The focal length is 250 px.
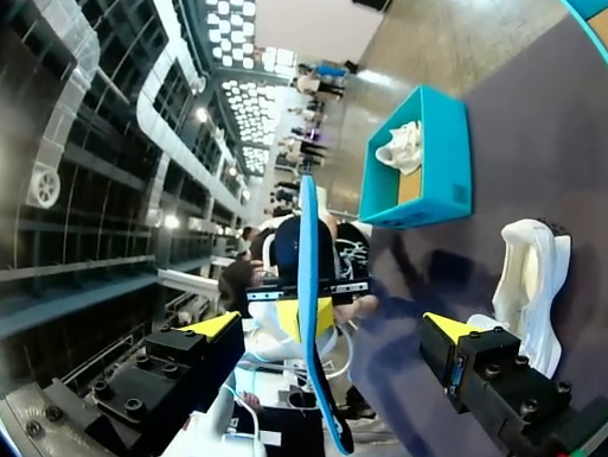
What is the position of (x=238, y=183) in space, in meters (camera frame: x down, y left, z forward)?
(-1.420, 2.097, 7.706)

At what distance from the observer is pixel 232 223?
790.1cm

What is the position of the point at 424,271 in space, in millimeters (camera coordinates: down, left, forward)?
(116, -320, 605)

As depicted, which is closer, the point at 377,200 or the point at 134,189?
the point at 377,200

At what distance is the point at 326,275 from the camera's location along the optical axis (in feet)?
0.935

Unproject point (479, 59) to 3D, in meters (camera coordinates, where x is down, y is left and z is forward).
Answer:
(-1.299, -1.283, 1.215)

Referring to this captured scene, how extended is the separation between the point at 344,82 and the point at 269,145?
9.674 feet

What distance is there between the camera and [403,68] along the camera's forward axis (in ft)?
8.631

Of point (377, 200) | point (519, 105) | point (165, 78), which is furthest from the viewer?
point (165, 78)

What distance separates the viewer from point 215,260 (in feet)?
24.637

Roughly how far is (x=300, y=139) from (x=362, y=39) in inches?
129.79

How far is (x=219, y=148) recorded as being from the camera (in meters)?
7.409

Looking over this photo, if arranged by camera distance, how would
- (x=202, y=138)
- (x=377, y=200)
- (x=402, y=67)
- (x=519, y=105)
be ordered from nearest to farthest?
(x=519, y=105)
(x=377, y=200)
(x=402, y=67)
(x=202, y=138)

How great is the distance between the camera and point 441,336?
0.083 meters

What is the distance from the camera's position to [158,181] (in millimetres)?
5550

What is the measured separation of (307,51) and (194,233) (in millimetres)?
6191

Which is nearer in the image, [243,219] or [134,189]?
[134,189]

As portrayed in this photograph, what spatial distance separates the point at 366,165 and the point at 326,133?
20.849 feet

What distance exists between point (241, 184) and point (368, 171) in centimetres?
732.4

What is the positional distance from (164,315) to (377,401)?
741.1 centimetres

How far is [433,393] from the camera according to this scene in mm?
437

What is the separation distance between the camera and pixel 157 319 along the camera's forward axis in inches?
239.78

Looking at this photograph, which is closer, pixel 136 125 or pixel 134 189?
pixel 136 125
